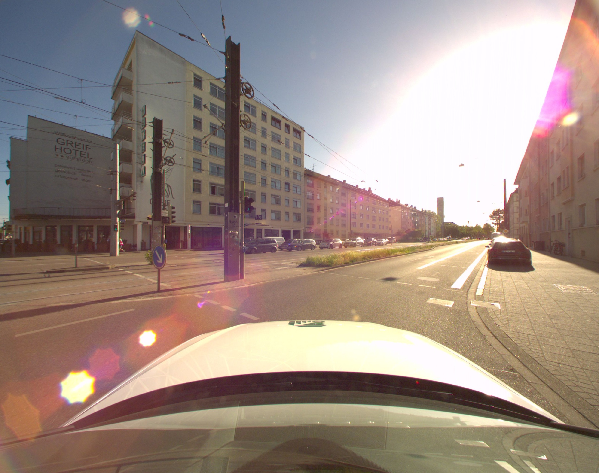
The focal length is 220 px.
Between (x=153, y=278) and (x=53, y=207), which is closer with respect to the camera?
(x=153, y=278)

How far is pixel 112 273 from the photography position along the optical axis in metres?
9.13

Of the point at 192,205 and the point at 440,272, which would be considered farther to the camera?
the point at 192,205

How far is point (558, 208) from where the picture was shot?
64.5 feet

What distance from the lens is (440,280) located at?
25.7ft

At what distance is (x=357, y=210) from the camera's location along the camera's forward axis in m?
65.9

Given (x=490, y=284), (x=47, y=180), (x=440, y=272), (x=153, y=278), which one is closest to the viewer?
(x=490, y=284)

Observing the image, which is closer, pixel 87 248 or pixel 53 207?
pixel 87 248

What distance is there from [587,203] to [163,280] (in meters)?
22.8

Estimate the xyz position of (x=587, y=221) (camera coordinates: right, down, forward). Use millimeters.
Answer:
(16945, -787, 13363)

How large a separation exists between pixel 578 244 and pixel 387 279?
17.1 m

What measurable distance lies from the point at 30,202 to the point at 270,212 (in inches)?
1165

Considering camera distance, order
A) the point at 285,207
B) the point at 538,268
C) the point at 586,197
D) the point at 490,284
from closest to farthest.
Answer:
the point at 490,284, the point at 538,268, the point at 586,197, the point at 285,207

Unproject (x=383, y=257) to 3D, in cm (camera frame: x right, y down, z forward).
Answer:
(548, 153, 1549)

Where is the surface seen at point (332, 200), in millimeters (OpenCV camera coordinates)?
(7187, -8642, 56334)

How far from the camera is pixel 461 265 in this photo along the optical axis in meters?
12.6

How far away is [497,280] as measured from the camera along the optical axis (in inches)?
313

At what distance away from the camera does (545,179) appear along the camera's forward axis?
970 inches

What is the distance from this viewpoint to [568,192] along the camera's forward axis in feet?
53.5

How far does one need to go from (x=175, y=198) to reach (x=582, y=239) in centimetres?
3704

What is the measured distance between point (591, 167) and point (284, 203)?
35.8 m

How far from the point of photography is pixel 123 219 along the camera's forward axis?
82.8ft

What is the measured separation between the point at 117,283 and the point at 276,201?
3477cm
